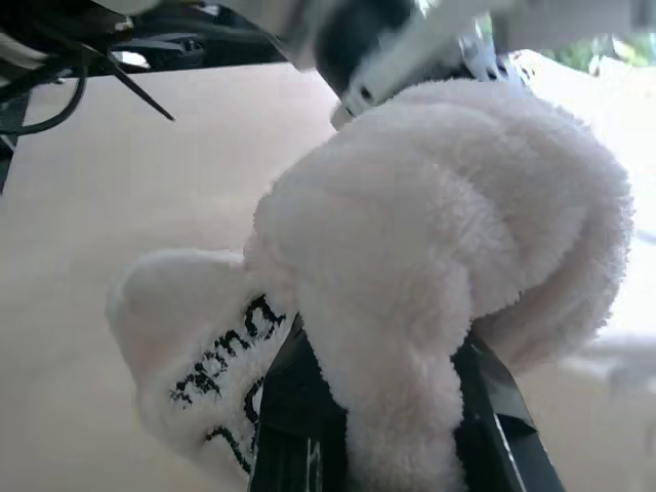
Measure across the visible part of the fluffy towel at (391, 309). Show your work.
Physical size ≈ 4.7 cm
Edge pixels: (297, 164), (460, 414)
Size in pixels = √((460 - 297)² + (414 - 164)²) = 298 px
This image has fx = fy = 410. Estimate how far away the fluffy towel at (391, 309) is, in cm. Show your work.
Distance = focal length × physical size / size in pixels = 410 × 4.7 / 298 = 6.5 cm
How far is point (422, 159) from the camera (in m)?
0.06
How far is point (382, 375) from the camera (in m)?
0.06
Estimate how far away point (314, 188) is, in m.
0.07
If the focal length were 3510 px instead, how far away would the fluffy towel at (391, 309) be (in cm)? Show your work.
Distance = focal length × physical size / size in pixels = 3510 × 4.7 / 298 = 55.4 cm
